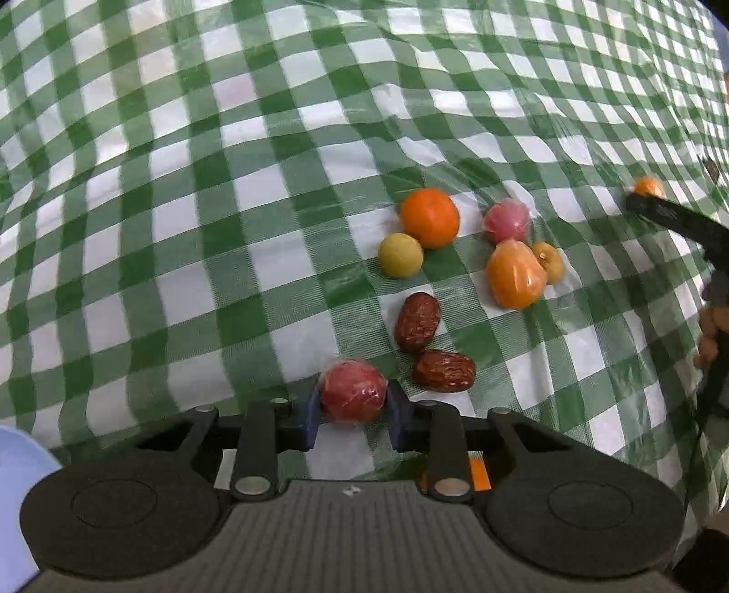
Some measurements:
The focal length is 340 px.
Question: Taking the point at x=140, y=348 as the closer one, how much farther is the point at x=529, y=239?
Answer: 38mm

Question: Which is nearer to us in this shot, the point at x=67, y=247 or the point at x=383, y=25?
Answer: the point at x=67, y=247

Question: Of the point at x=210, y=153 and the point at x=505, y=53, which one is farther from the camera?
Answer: the point at x=505, y=53

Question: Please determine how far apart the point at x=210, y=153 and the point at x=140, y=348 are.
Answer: 143mm

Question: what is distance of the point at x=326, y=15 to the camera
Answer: 219mm

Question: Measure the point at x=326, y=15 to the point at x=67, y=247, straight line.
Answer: 288mm

